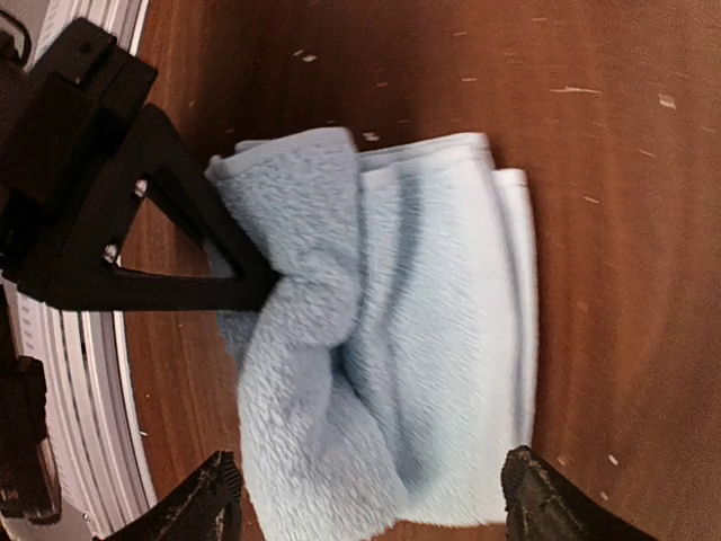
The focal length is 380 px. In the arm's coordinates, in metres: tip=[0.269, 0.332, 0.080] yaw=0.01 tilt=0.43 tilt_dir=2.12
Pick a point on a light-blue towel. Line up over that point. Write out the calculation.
Light-blue towel: at (386, 357)
Where the gripper would land: (404, 398)
Gap right in the image ≈ -0.007 m
Gap up in the image ≈ 0.017 m
Image right, in the arm's axes = (cos(yaw), sin(yaw)) = (cos(0.01), sin(0.01)) = (1.000, 0.010)
Image up, in the arm's axes = (-sin(yaw), cos(yaw)) = (-0.010, 1.000)
Move = gap right × image right + gap up × image up = -0.007 × (1.000, 0.010) + 0.017 × (-0.010, 1.000) = (-0.007, 0.017) m
Goal = tip + move = (0.269, 0.332) + (-0.007, 0.017) = (0.262, 0.349) m
Distance to move = √((-0.007)² + 0.017²) = 0.018 m
Already lined up (within 0.02 m)? 0.018 < 0.02, so yes
